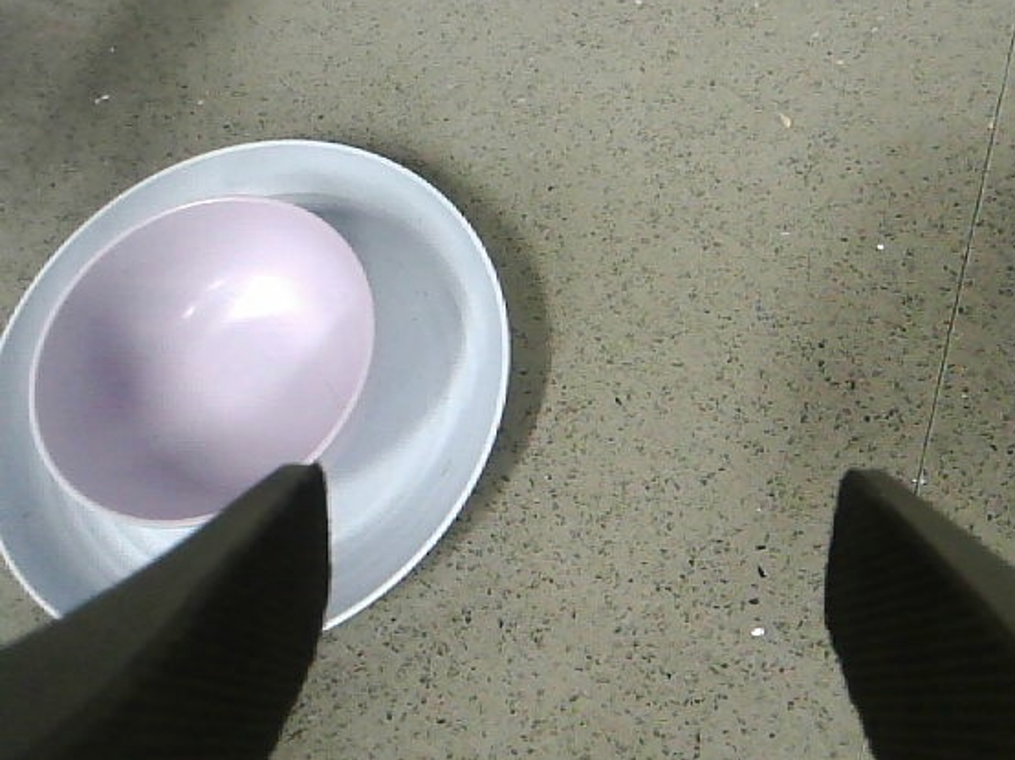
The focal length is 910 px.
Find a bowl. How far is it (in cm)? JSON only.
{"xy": [202, 361], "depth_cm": 39.8}
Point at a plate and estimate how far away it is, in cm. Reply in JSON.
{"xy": [405, 462], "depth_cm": 37.2}
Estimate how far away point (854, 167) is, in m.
0.42
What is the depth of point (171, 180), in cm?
42.0
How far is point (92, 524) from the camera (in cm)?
37.3
